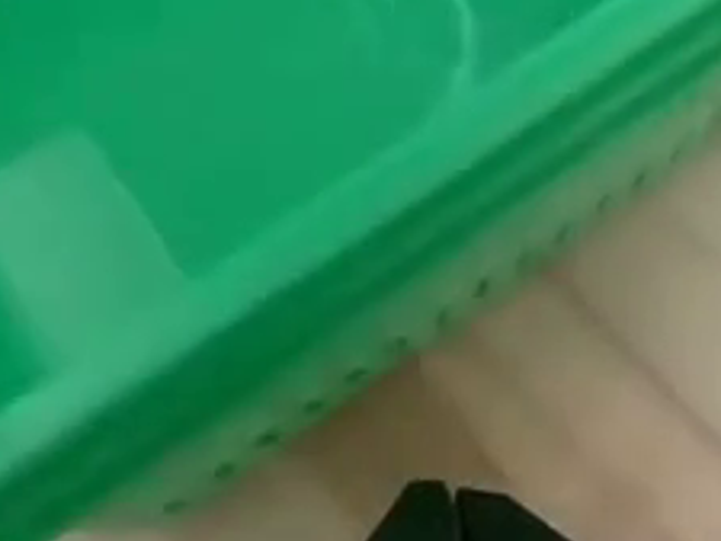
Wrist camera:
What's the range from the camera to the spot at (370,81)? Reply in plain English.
As far as I can tell, the spot at (370,81) is 168 mm from the camera.
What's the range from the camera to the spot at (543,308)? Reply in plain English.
As far as I can tell, the spot at (543,308) is 154 mm from the camera.
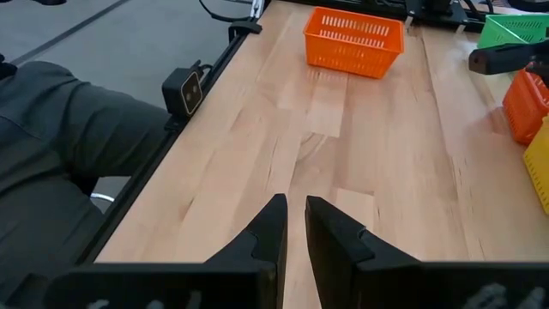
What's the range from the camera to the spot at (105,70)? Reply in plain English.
As far as I can tell, the spot at (105,70) is 1847 mm from the camera.
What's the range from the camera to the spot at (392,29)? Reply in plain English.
As far as I can tell, the spot at (392,29) is 485 mm from the camera.
